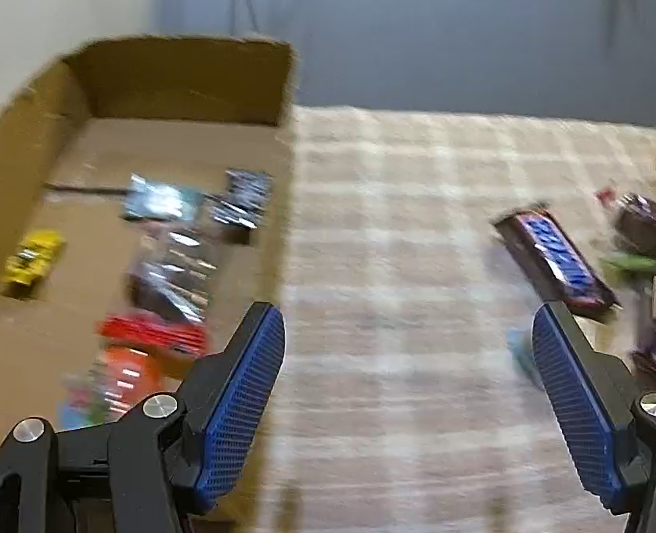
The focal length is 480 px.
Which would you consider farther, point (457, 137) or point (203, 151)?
point (457, 137)

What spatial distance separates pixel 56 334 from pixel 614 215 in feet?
1.018

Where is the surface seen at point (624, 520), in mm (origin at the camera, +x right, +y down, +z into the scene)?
(112, 111, 150)

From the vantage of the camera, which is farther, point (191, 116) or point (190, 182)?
point (191, 116)

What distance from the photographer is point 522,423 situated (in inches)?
7.33

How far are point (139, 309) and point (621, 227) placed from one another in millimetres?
257

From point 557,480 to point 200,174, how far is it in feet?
0.798

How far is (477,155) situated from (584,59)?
0.559 meters

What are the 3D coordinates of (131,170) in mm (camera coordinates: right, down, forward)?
(-123, -54, 276)

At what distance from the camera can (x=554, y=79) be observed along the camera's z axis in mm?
705

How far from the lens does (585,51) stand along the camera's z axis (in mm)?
657

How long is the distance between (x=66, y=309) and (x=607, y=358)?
0.739 ft

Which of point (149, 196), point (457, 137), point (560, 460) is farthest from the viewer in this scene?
point (457, 137)

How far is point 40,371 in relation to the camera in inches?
7.51

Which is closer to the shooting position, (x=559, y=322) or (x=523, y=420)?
(x=559, y=322)

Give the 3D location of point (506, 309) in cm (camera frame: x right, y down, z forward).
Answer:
(8.6, 2.3, 22.5)

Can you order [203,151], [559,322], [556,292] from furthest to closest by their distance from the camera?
[203,151], [556,292], [559,322]

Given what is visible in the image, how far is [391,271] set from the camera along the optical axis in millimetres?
241

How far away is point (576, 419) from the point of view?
0.270 feet

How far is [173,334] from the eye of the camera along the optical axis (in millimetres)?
185

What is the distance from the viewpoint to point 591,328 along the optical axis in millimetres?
207

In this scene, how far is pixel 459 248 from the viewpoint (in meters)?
0.251

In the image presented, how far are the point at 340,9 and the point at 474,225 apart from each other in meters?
0.527
